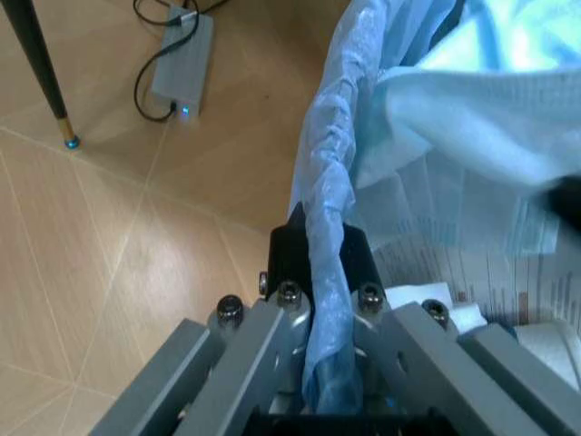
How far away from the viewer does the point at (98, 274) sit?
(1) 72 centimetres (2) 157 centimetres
1
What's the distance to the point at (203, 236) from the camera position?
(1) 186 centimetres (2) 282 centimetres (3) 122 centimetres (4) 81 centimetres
4
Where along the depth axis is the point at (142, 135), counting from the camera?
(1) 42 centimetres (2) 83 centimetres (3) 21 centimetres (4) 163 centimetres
2
